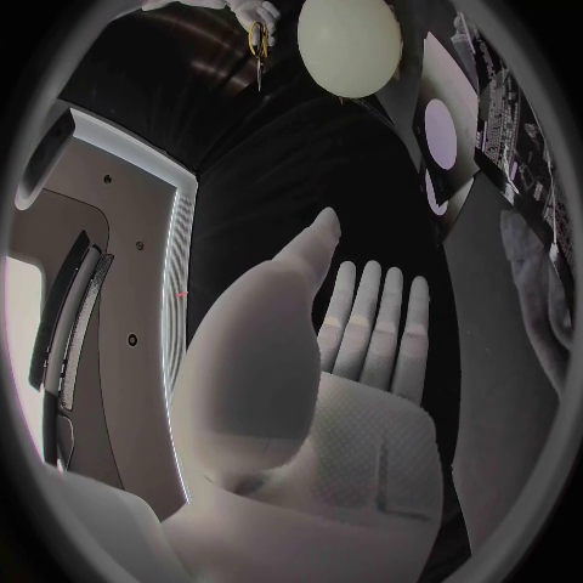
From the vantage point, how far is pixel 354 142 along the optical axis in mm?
607

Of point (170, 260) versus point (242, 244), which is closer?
point (242, 244)

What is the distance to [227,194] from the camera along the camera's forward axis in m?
1.091

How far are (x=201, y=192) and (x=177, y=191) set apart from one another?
23.2cm

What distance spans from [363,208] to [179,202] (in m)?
1.583

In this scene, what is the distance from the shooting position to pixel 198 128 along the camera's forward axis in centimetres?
100.9

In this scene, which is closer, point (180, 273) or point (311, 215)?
point (311, 215)

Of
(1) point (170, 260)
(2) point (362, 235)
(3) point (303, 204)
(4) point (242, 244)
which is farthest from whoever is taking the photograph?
(1) point (170, 260)

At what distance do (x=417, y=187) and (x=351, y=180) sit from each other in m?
0.269

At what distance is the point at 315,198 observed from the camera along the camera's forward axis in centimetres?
69.6

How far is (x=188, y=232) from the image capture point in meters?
1.367

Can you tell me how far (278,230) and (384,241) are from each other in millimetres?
488

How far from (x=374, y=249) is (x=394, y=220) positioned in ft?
0.382

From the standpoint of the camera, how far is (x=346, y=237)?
60.6 centimetres

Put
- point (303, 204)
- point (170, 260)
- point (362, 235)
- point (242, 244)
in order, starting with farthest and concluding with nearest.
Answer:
point (170, 260) → point (242, 244) → point (303, 204) → point (362, 235)

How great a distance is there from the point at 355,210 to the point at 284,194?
1.234 feet

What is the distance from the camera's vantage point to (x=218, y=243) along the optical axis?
3.580 ft

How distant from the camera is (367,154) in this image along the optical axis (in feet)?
1.884

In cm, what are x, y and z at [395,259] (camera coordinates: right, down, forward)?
(35.6, -8.9, 50.3)

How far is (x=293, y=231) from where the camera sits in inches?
29.31

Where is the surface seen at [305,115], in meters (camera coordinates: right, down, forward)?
(0.076, -0.829, 0.767)

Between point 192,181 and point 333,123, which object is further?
point 192,181

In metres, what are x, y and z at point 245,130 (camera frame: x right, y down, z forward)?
(-0.376, -1.040, 1.066)
